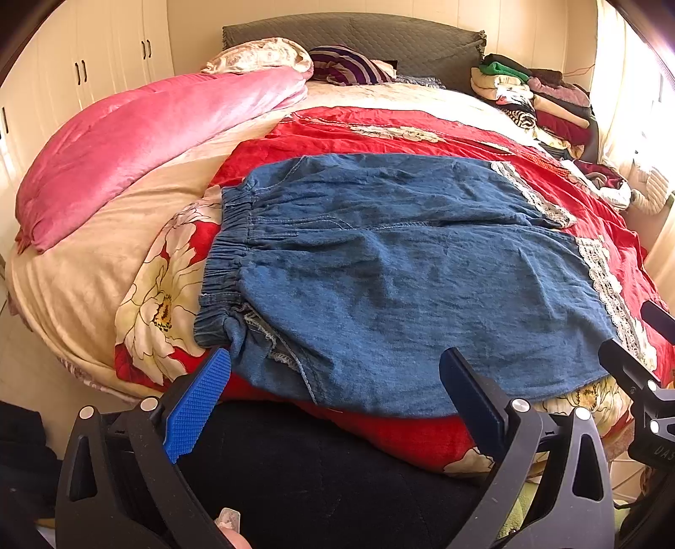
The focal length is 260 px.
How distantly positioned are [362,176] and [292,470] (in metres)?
0.297

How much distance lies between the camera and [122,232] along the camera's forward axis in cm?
28.3

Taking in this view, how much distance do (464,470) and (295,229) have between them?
0.825 ft

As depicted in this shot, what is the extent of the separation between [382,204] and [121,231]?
1.218 feet

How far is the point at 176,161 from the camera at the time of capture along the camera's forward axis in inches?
18.25

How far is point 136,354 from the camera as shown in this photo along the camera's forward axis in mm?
179

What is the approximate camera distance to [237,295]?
182 mm

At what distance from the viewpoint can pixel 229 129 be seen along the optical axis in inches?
23.47

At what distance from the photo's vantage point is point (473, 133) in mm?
563

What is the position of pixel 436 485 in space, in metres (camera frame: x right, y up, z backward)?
(0.071, -0.145, -0.128)

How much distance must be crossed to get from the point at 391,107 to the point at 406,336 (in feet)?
2.778

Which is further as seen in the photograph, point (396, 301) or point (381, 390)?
point (396, 301)

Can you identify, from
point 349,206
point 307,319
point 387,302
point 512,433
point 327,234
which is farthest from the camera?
point 349,206

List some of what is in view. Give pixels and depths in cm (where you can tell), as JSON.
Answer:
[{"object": "pink quilt", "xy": [147, 135], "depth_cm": 39.4}, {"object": "red floral bedspread", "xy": [379, 131], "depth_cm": 48.6}, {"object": "grey headboard", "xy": [359, 33]}]

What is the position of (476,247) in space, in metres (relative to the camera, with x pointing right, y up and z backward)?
(0.141, 0.031, -0.230)

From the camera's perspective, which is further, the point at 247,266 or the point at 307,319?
the point at 247,266

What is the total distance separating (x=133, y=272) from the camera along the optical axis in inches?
9.18

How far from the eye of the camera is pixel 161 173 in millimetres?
409
